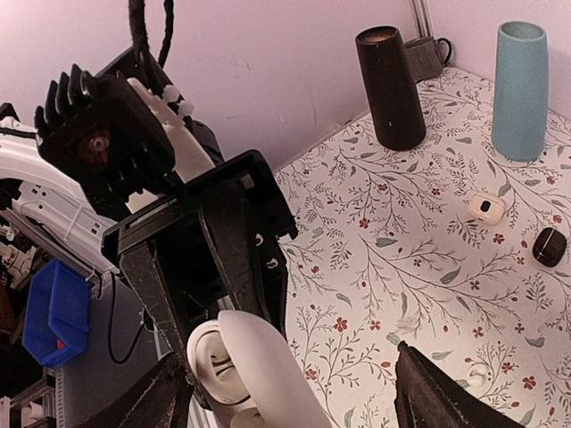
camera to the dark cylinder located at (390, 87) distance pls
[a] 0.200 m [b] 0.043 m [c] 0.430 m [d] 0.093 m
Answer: [c] 0.430 m
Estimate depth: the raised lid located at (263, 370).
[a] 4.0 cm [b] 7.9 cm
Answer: [b] 7.9 cm
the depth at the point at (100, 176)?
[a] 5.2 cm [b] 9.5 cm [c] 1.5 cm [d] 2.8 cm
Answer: [b] 9.5 cm
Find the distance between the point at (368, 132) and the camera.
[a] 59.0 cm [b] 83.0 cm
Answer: [a] 59.0 cm
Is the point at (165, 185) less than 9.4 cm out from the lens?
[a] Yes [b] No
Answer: [b] No
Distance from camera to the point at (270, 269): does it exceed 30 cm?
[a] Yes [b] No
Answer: [b] No
